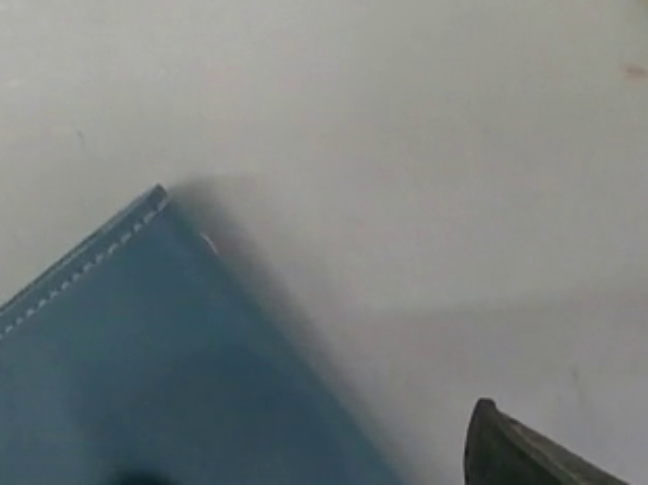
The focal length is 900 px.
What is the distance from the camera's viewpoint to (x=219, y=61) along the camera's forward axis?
0.572ft

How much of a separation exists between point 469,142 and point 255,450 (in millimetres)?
73

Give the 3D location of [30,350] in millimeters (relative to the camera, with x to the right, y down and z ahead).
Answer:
(-57, 21, 169)

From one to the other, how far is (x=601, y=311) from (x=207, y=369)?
3.19 inches

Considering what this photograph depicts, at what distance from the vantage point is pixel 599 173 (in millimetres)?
181

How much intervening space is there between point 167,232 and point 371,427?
6.4cm

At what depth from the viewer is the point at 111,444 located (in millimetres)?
174

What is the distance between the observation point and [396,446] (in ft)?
0.642

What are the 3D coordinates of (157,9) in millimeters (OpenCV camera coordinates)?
(-32, -44, 172)

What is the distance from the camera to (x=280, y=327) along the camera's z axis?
0.616ft

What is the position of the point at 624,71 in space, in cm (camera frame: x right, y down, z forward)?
(5.5, -3.1, 17.6)

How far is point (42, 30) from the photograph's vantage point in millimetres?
172

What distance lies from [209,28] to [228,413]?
2.90 inches

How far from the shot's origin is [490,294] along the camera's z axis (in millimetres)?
187

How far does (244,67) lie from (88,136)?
0.111ft

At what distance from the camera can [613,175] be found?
0.595ft

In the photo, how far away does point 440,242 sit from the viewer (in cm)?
18.4

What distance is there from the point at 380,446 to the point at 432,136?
6.7 cm
